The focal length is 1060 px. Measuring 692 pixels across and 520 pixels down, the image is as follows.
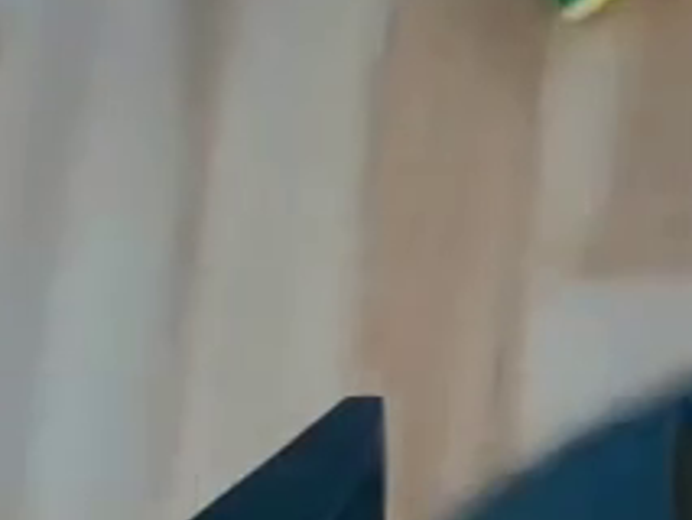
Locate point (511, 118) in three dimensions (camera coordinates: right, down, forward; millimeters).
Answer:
(35, -30, 221)

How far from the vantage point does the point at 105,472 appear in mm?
258

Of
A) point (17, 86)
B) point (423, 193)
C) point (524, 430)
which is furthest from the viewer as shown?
point (17, 86)

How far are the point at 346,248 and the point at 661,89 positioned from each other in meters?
0.076

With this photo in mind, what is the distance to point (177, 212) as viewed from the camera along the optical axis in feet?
0.877

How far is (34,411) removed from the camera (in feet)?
0.909

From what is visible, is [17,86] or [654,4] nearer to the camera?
[654,4]

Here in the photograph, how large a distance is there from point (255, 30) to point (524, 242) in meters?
0.097

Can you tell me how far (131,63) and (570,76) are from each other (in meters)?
0.127

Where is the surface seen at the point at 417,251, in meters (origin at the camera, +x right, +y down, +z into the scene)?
(0.016, -0.002, 0.226)

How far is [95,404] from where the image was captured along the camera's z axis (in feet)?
0.873

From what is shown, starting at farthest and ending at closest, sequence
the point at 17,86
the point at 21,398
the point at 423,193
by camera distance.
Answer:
the point at 17,86 > the point at 21,398 > the point at 423,193

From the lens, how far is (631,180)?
0.203 meters

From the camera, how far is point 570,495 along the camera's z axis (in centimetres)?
19.3

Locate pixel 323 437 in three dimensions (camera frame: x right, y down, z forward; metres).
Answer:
(-0.002, 0.016, 0.094)

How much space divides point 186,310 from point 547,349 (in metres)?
0.093

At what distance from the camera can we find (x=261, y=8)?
26.9 cm

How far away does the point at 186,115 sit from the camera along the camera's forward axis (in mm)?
274

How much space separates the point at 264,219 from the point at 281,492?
0.565ft

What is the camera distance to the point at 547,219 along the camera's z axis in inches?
8.29

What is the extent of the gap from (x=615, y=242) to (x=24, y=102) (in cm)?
18.4
